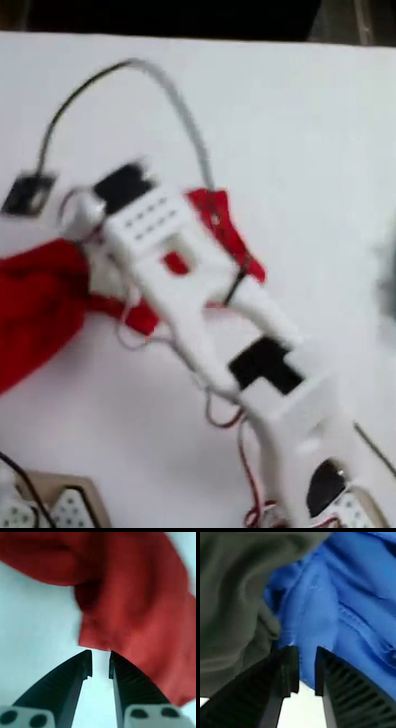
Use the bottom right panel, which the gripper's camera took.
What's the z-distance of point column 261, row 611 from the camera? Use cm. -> Approx. 12.8cm
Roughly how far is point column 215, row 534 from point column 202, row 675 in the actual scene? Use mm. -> Approx. 73mm
